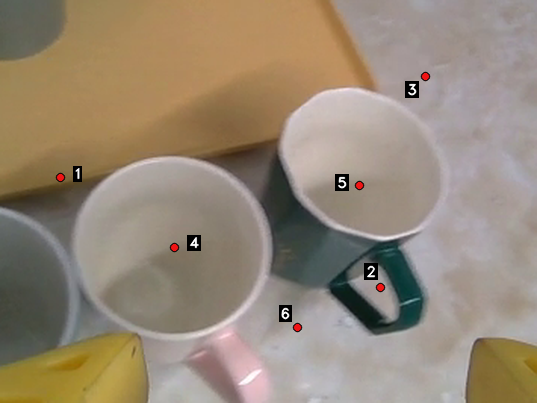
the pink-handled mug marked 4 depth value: 32 centimeters
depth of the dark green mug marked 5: 34 centimeters
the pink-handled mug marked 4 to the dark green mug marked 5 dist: 11 centimeters
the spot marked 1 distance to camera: 36 centimeters
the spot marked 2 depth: 38 centimeters
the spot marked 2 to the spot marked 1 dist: 21 centimeters
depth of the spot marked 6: 36 centimeters
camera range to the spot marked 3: 47 centimeters
